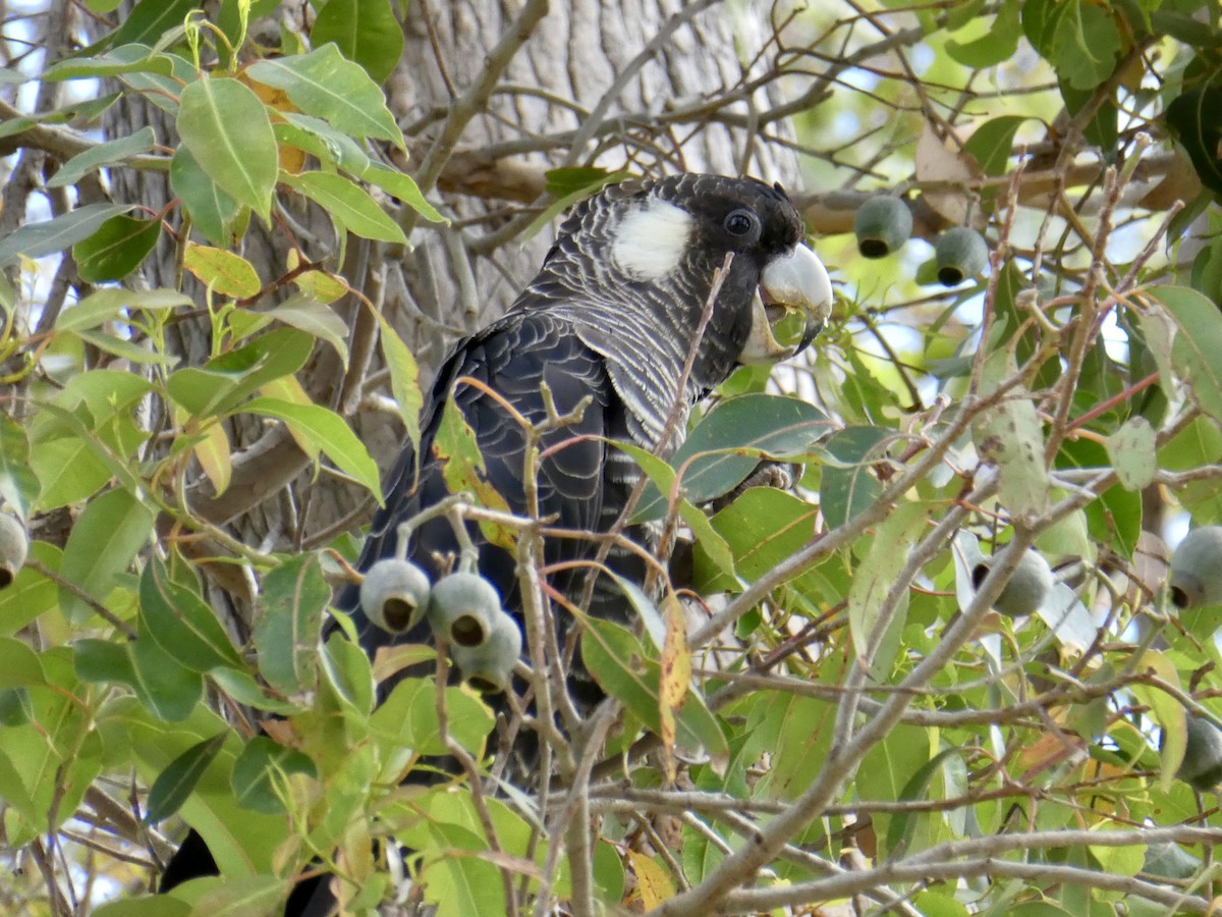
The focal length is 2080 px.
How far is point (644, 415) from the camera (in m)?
1.242
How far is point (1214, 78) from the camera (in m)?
1.230
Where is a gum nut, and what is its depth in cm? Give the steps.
Pixel: (491, 656)
Edges: (471, 685), (517, 623)
Span in pixels = sqrt((517 - 471)**2 + (685 - 623)**2) = 77 px
True span ~ 2.7 cm
Distance from the camera = focal length * true span / span in pixels = 2080 * 2.7 / 77 = 72.9 cm
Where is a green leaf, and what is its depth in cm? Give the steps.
Pixel: (737, 446)
Edges: (631, 518), (813, 405)
Span in pixels = sqrt((813 - 631)**2 + (518 - 405)**2) = 214 px
True span ~ 9.0 cm
Distance from the camera = focal length * true span / span in pixels = 2080 * 9.0 / 214 = 87.5 cm
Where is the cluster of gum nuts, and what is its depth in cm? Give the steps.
Pixel: (447, 616)
Edges: (368, 570), (517, 658)
Span in pixels = sqrt((517 - 368)**2 + (658 - 570)**2) = 173 px
True span ~ 5.9 cm
Distance from the camera = focal length * true span / span in pixels = 2080 * 5.9 / 173 = 70.9 cm
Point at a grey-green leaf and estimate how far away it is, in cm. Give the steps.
Pixel: (231, 140)
Edges: (198, 79), (270, 212)
Span in pixels = sqrt((270 - 198)**2 + (212 - 79)**2) = 151 px
True span ~ 5.7 cm
Distance from the camera = focal length * true span / span in pixels = 2080 * 5.7 / 151 = 78.5 cm
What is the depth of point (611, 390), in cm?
123.0
